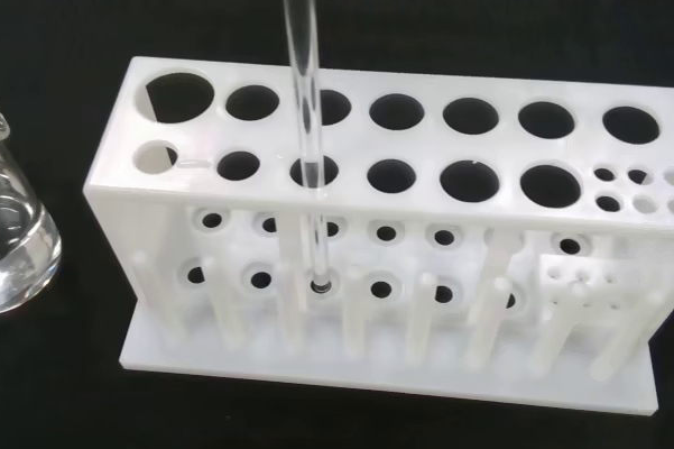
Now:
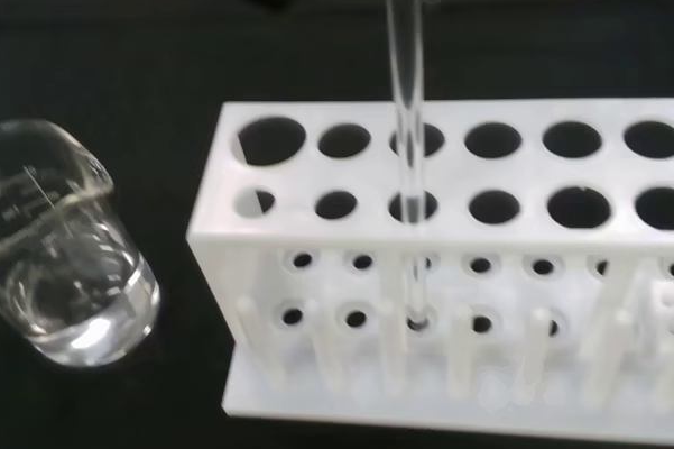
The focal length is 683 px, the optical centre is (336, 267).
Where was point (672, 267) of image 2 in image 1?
[562, 242]
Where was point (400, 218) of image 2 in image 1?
[301, 182]
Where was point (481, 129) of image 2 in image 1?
[388, 101]
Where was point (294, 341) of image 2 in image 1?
[196, 300]
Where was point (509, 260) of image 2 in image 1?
[413, 230]
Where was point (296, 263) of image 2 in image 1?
[206, 223]
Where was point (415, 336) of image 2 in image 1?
[318, 298]
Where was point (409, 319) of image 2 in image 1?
[313, 282]
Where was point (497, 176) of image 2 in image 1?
[398, 147]
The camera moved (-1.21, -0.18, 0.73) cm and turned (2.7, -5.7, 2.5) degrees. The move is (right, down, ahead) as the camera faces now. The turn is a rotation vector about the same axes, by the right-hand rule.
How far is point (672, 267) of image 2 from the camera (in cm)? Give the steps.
Same point in image 1: (562, 242)
Lens distortion: small
Without the rotation = (562, 242) rotated by (-2.7, 5.7, -2.5) degrees = (639, 262)
Shift in x = 639 - 672 = -33 px
Pixels from centre = 639 - 336 = 303 px
Depth = (focal length × move right - pixels from centre × move ahead) / shift = (683 × (-1.21) - 303 × 0.73) / (-33) = (-826.43 - 221.19) / (-33) = -1047.62 / (-33) = 31.7 cm
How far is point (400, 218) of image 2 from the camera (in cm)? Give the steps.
Same point in image 1: (301, 182)
Lens distortion: small
Without the rotation = (301, 182) rotated by (-2.7, 5.7, -2.5) degrees = (366, 215)
Shift in x = 366 - 400 = -34 px
Pixels from centre = 366 - 336 = 30 px
Depth = (focal length × move right - pixels from centre × move ahead) / shift = (683 × (-1.21) - 30 × 0.73) / (-34) = (-826.43 - 21.9) / (-34) = -848.33 / (-34) = 25.0 cm
